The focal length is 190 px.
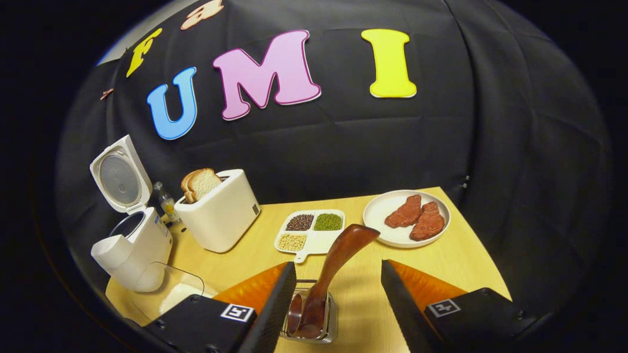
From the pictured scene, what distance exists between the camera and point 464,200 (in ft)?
2.006

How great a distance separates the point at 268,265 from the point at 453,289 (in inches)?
14.11

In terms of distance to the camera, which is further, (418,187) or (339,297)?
(418,187)

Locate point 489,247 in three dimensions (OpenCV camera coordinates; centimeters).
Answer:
(70.1, 32.6, 46.4)

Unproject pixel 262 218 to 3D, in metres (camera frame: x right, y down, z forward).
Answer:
(-0.155, 0.139, 0.537)

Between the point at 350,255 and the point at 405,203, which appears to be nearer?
the point at 350,255

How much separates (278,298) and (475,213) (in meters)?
0.826

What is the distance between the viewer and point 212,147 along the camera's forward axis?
646 mm

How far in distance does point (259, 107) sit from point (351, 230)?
559 mm

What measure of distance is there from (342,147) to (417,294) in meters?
0.554

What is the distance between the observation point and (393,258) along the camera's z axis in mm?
290

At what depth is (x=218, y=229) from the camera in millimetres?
390

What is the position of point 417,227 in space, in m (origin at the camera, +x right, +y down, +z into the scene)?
(0.202, 0.114, 0.321)

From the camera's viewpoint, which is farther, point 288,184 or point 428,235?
point 288,184

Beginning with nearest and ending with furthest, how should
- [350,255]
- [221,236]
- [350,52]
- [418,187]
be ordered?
[350,255], [221,236], [350,52], [418,187]

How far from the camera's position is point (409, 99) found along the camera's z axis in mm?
505

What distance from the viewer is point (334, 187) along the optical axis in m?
0.663

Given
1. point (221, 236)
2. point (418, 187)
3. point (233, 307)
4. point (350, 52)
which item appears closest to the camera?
point (233, 307)

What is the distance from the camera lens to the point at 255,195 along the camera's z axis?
0.714 metres

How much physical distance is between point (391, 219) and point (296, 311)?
0.303 metres

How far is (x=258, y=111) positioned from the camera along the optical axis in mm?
576

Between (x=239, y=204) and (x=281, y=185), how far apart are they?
0.231 m

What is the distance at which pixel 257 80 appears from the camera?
528mm
